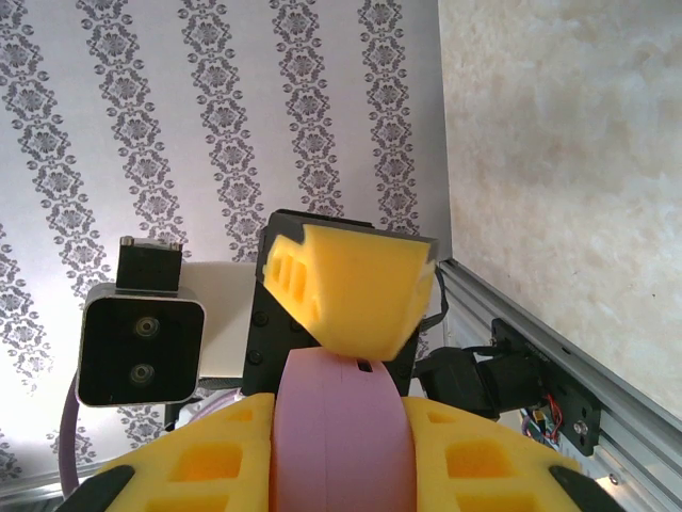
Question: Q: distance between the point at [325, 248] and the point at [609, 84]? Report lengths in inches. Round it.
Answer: 13

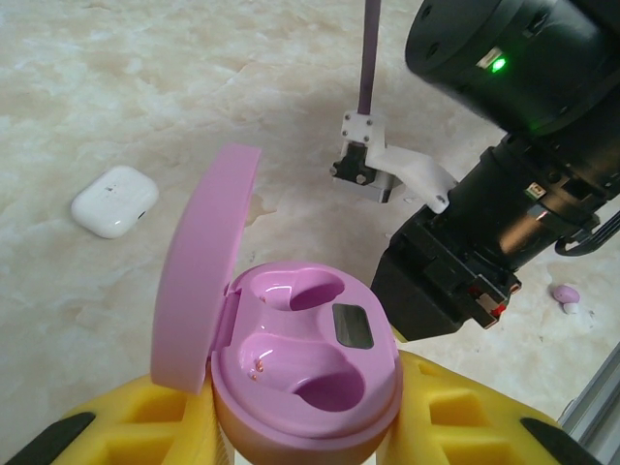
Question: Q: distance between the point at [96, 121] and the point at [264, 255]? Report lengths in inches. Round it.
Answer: 8

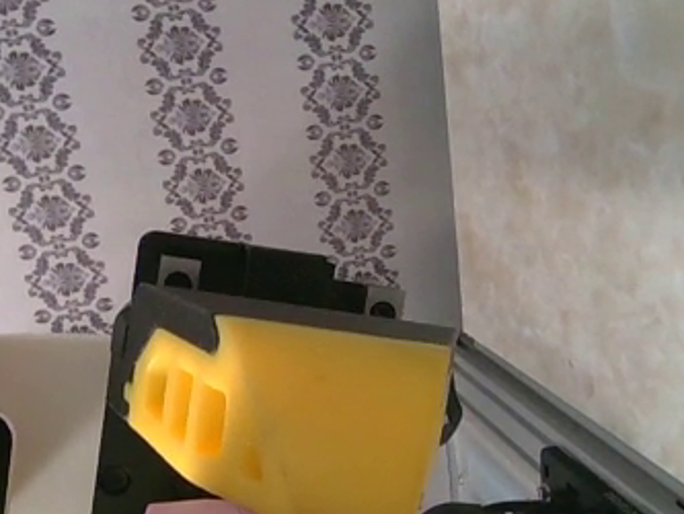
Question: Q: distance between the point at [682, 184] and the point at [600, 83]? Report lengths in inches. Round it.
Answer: 3

